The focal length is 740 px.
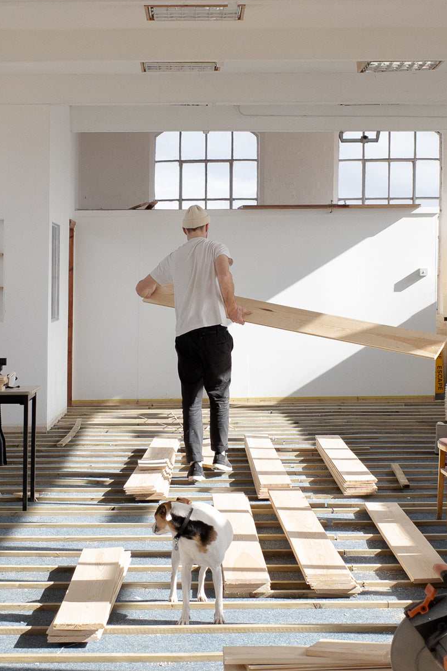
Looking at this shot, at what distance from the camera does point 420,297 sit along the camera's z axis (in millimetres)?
9784

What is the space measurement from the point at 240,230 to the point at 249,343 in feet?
4.86

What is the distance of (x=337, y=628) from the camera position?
9.86 ft

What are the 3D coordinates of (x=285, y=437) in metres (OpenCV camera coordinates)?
(0.59, 0.96, 7.10)

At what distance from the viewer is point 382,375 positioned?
387 inches

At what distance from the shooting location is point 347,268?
972cm

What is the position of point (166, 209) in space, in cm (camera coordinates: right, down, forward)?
(-74, -163, 960)

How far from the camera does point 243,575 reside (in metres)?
3.41

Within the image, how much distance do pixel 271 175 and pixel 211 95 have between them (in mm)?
3664

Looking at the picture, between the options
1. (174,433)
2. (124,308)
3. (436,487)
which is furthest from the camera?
(124,308)

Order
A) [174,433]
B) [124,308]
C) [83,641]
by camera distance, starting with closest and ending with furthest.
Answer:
[83,641]
[174,433]
[124,308]

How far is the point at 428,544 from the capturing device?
12.8ft

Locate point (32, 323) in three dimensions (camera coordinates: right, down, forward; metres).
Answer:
(-1.94, -0.13, 7.57)

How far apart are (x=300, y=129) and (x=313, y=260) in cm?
175

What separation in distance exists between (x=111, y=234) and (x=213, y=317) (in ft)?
16.0

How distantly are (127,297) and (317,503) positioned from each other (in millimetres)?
5309

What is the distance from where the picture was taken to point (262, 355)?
383 inches

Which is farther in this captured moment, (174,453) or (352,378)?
(352,378)

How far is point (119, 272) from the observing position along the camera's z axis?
9559mm

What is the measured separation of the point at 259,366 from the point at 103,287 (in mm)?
2261

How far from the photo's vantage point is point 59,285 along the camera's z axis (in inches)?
331

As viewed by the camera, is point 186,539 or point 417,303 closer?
point 186,539

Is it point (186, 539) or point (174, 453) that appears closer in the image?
point (186, 539)
